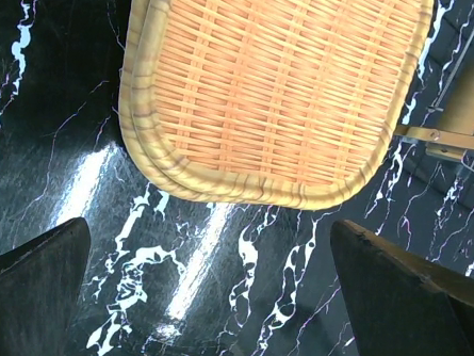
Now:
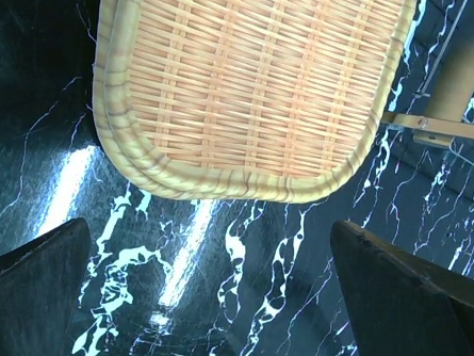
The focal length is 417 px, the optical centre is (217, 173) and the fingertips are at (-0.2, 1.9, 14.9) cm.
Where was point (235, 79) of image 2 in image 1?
[254, 87]
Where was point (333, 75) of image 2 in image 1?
[348, 87]
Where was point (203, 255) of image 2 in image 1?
[217, 258]
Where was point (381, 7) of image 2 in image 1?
[397, 24]
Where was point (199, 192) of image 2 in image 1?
[216, 194]
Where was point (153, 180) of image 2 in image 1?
[173, 181]
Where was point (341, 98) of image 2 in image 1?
[355, 109]
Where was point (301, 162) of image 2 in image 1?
[315, 170]
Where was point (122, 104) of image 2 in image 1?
[147, 106]
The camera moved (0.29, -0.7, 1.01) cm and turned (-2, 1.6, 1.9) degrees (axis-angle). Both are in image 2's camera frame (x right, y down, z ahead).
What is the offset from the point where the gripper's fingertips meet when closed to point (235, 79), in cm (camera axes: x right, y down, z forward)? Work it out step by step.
Match in image 1: (254, 87)
Lens distortion: small
With the camera's turn undone = (254, 87) rotated by (2, -1.6, -1.9) degrees = (239, 71)
Disparity in y = 71 - 79 = -8 px, too small to triangulate
Depth by eye ~ 25.4 cm
Right of the camera = (x - centre x) * depth / focal length = (235 - 217) * 25.4 / 417 = 1.1 cm
Down from the camera = (y - centre y) * depth / focal length = (79 - 173) * 25.4 / 417 = -5.7 cm
From the fingertips = (right, down, depth) - fingertips = (1.1, -5.7, 25.4) - (-0.2, 1.9, 14.9) = (1.3, -7.6, 10.5) cm
Between the fingers? no
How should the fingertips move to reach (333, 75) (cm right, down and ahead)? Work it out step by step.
Match in image 1: (348, 87)
Lens distortion: small
With the camera's turn undone = (348, 87) rotated by (2, -1.6, -1.9) degrees = (333, 68)
Disparity in y = 68 - 75 = -7 px, too small to triangulate
Depth by eye ~ 28.5 cm
Right of the camera = (x - centre x) * depth / focal length = (333 - 217) * 28.5 / 417 = 7.9 cm
Down from the camera = (y - centre y) * depth / focal length = (75 - 173) * 28.5 / 417 = -6.7 cm
From the fingertips = (right, down, depth) - fingertips = (7.9, -6.7, 28.5) - (-0.2, 1.9, 14.9) = (8.1, -8.6, 13.6) cm
Between the fingers? no
